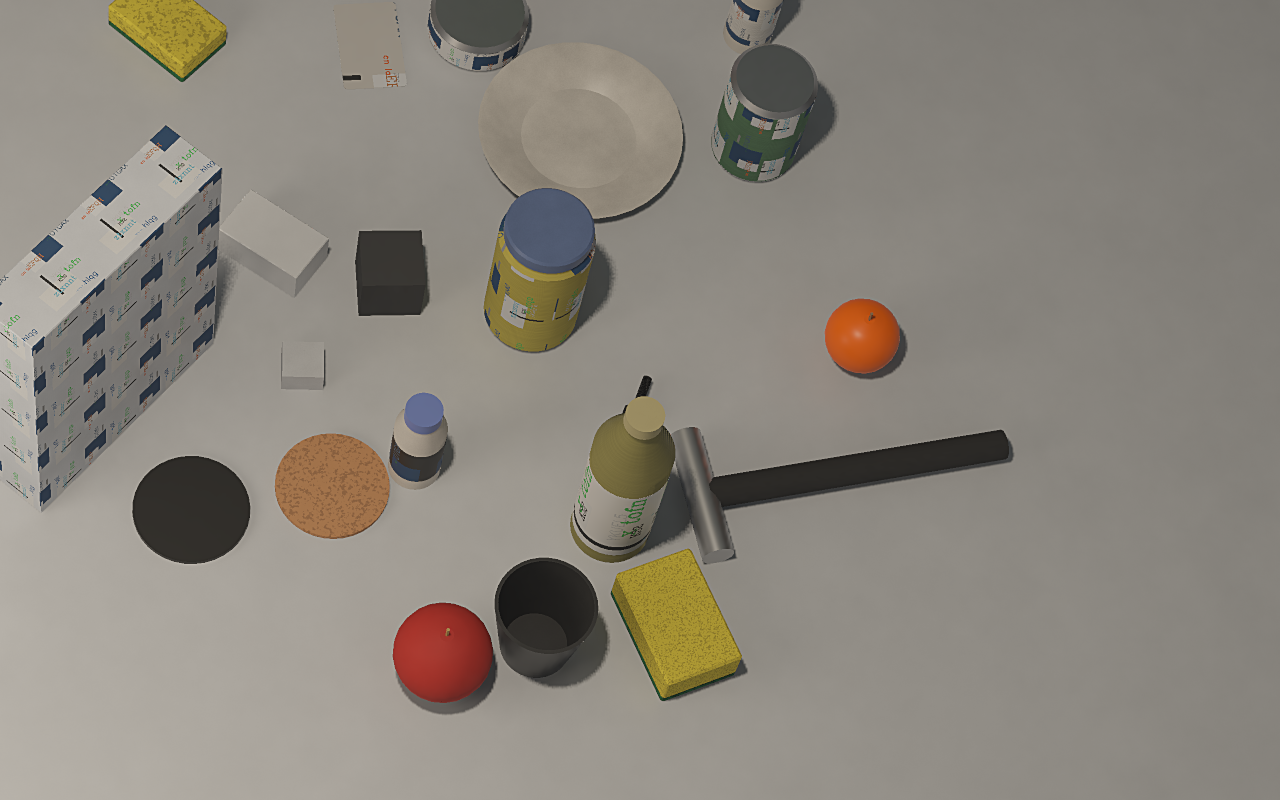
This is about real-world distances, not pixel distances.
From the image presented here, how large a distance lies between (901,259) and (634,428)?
0.430 meters

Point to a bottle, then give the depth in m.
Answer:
(418, 442), 2.519 m

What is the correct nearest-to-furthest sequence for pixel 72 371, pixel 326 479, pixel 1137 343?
1. pixel 72 371
2. pixel 326 479
3. pixel 1137 343

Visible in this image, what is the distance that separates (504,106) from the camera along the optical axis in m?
2.748

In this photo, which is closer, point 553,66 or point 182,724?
point 182,724

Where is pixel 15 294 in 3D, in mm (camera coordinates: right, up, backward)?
(-446, 75, -2305)

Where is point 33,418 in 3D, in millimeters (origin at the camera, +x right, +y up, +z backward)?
(-449, -14, -2389)

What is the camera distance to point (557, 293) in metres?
2.568

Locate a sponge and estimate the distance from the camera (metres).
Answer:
(675, 624), 2.525 metres

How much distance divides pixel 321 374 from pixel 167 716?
12.20 inches

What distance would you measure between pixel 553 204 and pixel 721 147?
0.788ft

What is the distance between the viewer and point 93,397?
2.461m

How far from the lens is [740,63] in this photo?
268.4cm

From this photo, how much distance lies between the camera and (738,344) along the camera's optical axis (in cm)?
269.0

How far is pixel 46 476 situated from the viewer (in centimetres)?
248.6

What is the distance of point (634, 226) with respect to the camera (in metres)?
2.727

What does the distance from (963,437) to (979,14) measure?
0.438m

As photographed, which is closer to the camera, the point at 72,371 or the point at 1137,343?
the point at 72,371

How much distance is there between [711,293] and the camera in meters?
2.708
